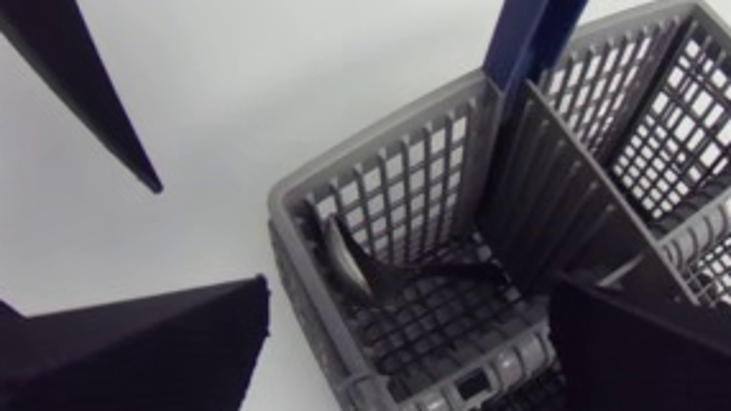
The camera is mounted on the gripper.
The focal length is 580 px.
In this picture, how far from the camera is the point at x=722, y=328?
~62mm.
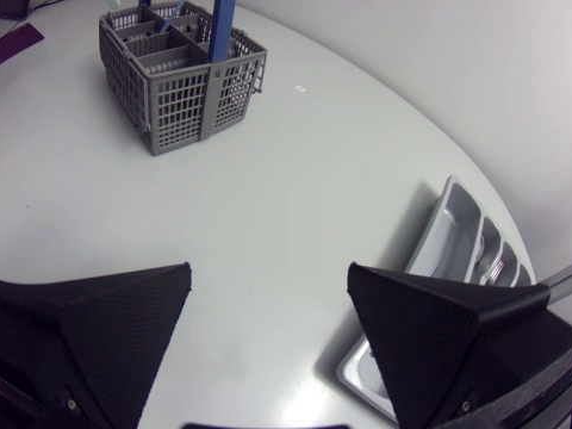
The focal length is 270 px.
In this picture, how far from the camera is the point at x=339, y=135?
~423mm.
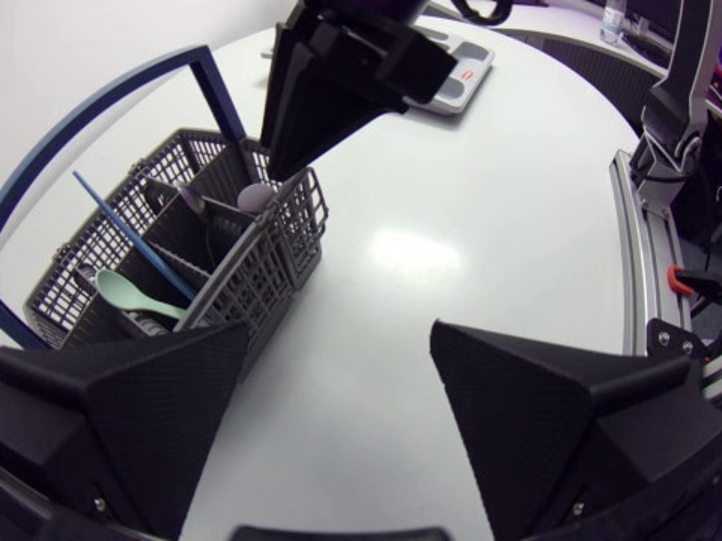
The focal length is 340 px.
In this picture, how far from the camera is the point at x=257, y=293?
~232mm.
